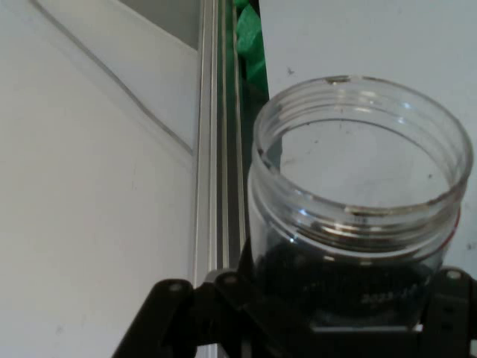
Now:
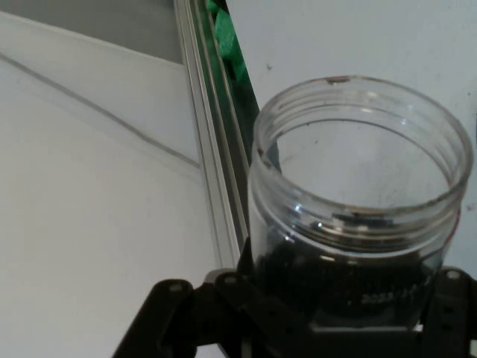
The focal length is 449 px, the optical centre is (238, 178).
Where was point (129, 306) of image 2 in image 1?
[93, 272]
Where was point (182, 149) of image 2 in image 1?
[179, 132]
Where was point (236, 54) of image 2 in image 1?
[254, 52]
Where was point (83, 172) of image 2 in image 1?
[76, 128]
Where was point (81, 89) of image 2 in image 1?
[93, 47]
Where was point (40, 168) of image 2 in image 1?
[35, 113]
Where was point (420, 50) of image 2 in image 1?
[452, 86]
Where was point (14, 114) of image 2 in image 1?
[20, 53]
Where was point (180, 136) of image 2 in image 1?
[180, 118]
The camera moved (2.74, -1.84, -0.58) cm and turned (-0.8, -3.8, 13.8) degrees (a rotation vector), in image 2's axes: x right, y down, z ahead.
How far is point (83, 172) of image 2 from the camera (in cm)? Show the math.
In image 1: (76, 128)
Lens distortion: small
With the camera's turn undone = (76, 128) rotated by (0.8, 3.8, -13.8) degrees = (101, 159)
Shift in x = 101 - 83 = 18 px
Pixels from centre = 101 - 238 = -137 px
Depth = (focal length * move right - pixels from centre * move ahead) / shift = (449 * 2.74 - (-137) * (-0.58)) / 18 = (1230.26 - 79.46) / 18 = 1150.8 / 18 = 63.9 cm
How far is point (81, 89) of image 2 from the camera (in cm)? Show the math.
In image 1: (93, 47)
Lens distortion: small
With the camera's turn undone = (93, 47) rotated by (0.8, 3.8, -13.8) degrees = (97, 77)
Shift in x = 97 - 81 = 16 px
Pixels from centre = 97 - 238 = -141 px
Depth = (focal length * move right - pixels from centre * move ahead) / shift = (449 * 2.74 - (-141) * (-0.58)) / 16 = (1230.26 - 81.78) / 16 = 1148.48 / 16 = 71.8 cm
